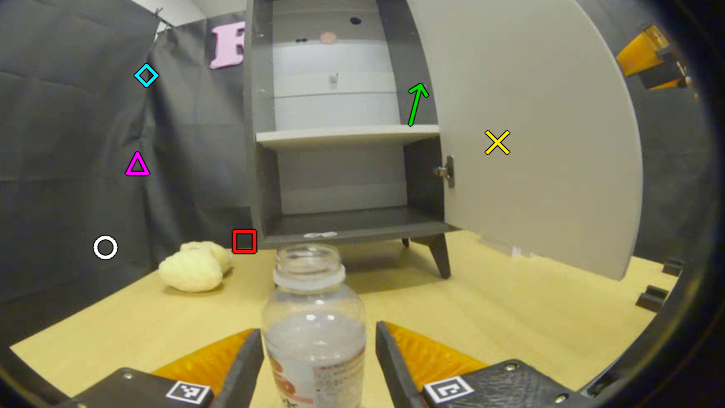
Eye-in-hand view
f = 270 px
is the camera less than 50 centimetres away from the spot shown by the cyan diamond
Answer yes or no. no
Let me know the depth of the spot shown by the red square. 103.6 centimetres
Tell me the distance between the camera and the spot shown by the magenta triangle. 88.3 centimetres
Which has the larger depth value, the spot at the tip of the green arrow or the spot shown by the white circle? the spot shown by the white circle
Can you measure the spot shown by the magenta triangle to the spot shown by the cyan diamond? 58.8 centimetres
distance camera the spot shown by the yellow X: 34.2 centimetres
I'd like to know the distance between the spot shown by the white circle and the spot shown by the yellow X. 123.8 centimetres
